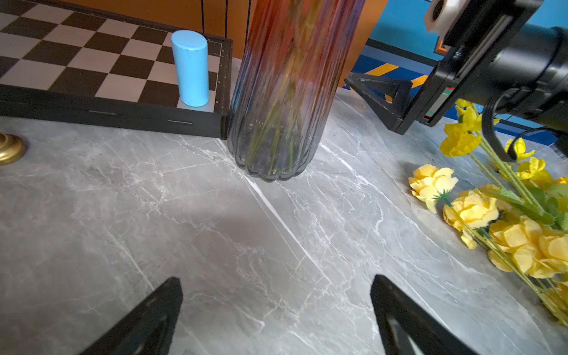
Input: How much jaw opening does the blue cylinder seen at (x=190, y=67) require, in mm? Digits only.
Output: 28
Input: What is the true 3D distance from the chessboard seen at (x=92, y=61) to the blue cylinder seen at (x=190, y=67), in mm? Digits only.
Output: 124
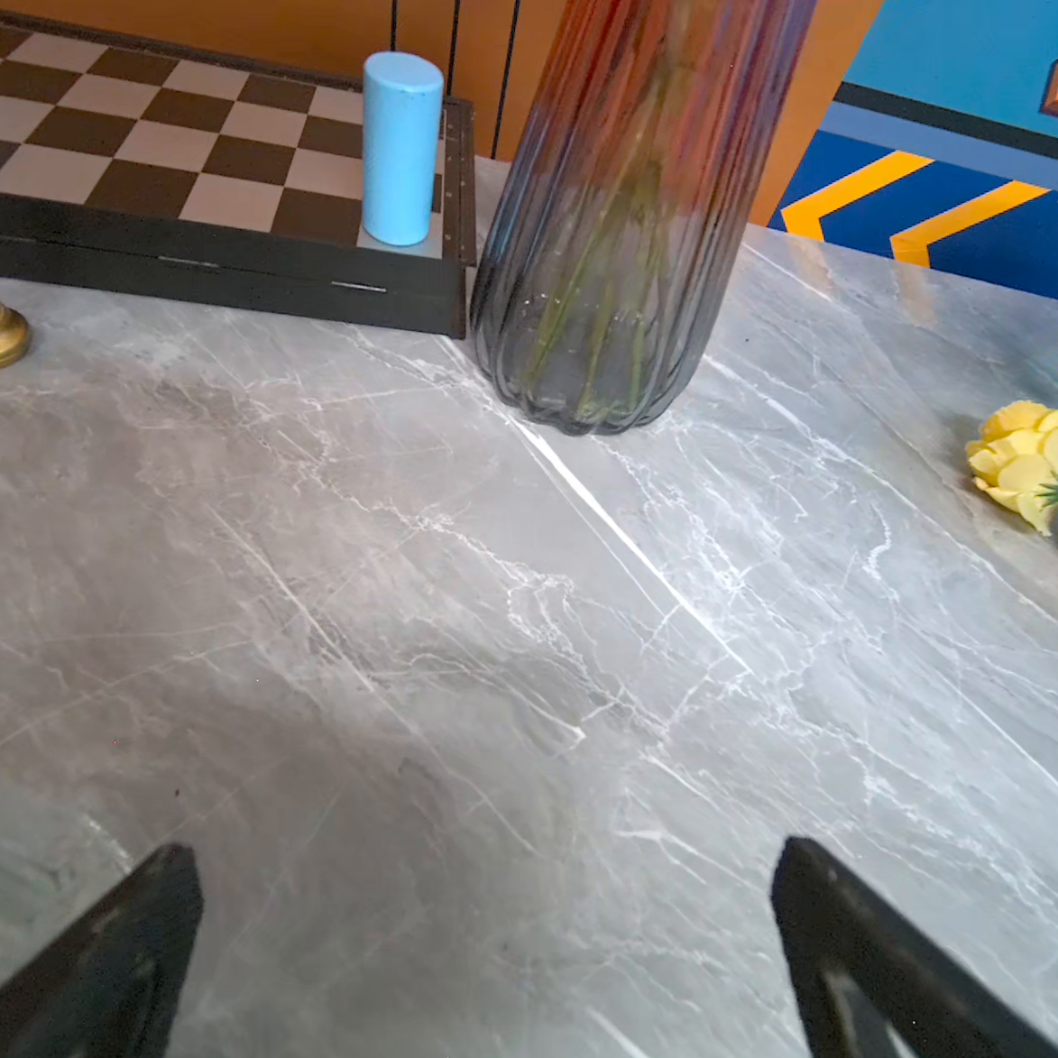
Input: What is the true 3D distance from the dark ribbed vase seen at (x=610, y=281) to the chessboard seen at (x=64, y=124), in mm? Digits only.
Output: 255
